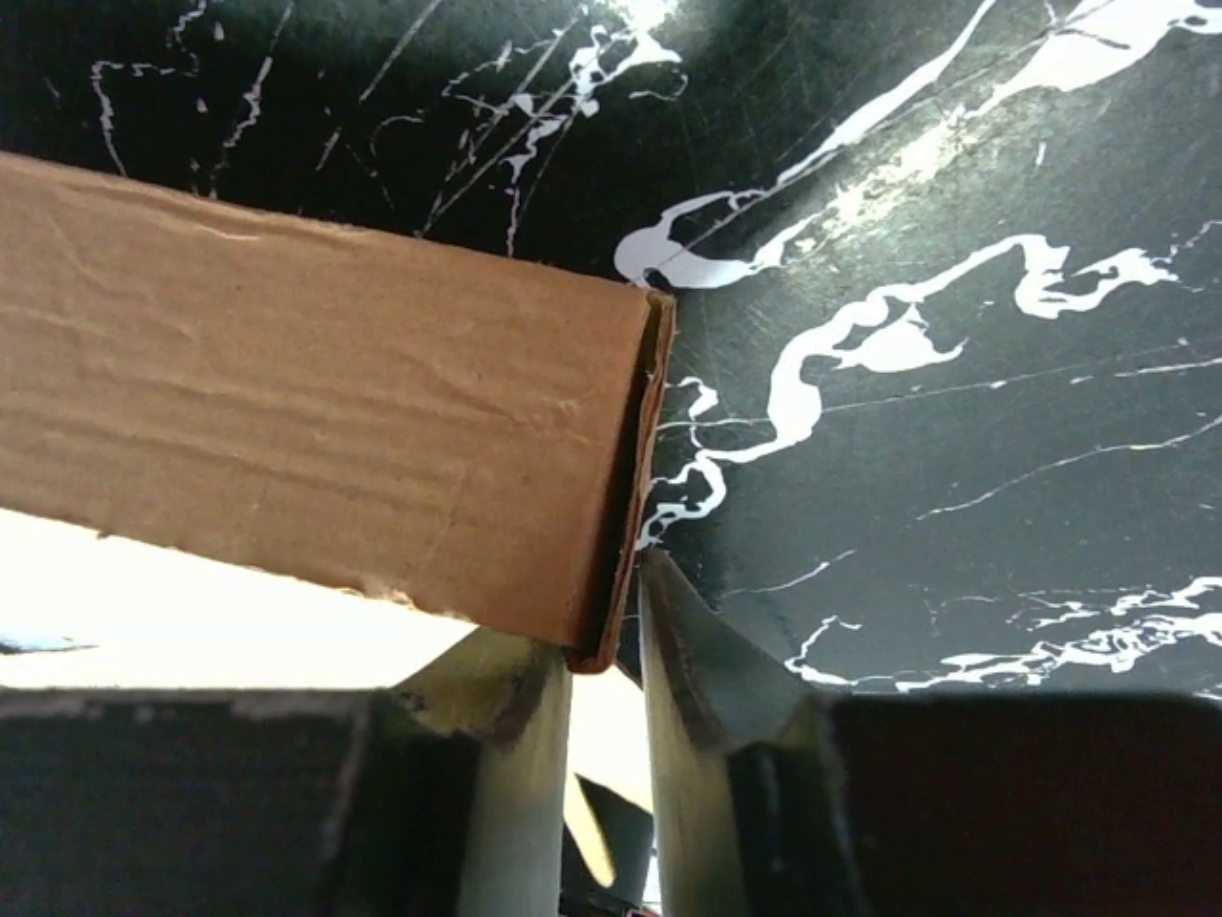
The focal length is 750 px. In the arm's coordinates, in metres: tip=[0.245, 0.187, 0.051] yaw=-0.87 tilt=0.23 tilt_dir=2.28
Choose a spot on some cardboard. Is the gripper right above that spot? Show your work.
Cardboard: pixel (379, 415)
Where the gripper would land: (653, 404)
Gap right in the image ~ -0.025 m
Gap up in the image ~ 0.057 m
Image right, in the arm's axes = (cos(yaw), sin(yaw)) = (cos(-0.87), sin(-0.87)) = (0.645, -0.764)
Image up, in the arm's axes = (-sin(yaw), cos(yaw)) = (0.764, 0.645)
Move = gap right * image right + gap up * image up = -0.025 * (0.645, -0.764) + 0.057 * (0.764, 0.645) = (0.027, 0.056) m
Goal = tip + move = (0.245, 0.187) + (0.027, 0.056) = (0.272, 0.243) m
Length of the move = sqrt(0.027**2 + 0.056**2) = 0.062 m
Lined up (within 0.02 m)? 0.062 >= 0.02, so no
